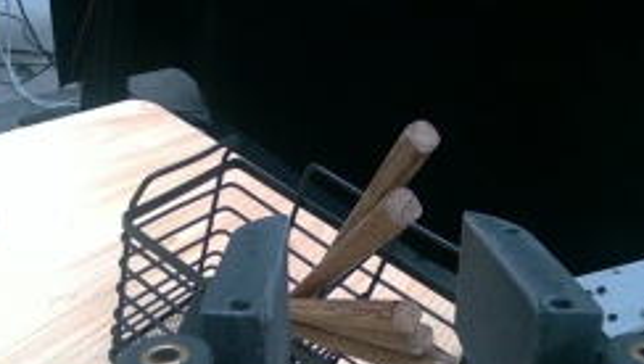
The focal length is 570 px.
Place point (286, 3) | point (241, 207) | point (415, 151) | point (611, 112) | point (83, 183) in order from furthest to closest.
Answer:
point (286, 3) > point (611, 112) > point (241, 207) > point (83, 183) > point (415, 151)

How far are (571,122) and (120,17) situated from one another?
1.059 metres

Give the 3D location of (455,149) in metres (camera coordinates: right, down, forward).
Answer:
(0.291, -0.070, 1.263)

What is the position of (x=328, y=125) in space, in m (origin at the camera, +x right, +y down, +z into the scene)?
(0.016, -0.138, 1.440)

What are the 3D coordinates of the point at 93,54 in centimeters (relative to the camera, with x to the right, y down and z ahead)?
(-57.1, -31.8, 145.4)

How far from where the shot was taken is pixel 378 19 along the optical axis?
1289 millimetres

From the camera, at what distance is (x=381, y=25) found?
128.8 cm

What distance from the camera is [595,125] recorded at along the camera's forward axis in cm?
109.2

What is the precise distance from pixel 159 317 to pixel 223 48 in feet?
4.390

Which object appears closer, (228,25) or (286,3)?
(286,3)

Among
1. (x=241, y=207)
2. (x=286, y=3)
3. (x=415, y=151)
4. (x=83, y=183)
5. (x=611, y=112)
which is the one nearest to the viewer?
(x=415, y=151)

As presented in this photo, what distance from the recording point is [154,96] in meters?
1.707

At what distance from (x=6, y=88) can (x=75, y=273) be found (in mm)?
1541

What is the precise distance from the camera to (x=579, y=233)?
3.794ft

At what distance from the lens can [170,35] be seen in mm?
1608

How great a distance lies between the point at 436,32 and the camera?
4.003 ft

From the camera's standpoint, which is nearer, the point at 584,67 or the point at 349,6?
the point at 584,67

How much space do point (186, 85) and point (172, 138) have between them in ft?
4.298

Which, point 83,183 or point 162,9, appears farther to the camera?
point 162,9

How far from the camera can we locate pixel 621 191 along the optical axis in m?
1.094

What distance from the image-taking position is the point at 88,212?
1.414 feet

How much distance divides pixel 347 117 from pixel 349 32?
19.5 cm

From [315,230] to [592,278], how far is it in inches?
9.43
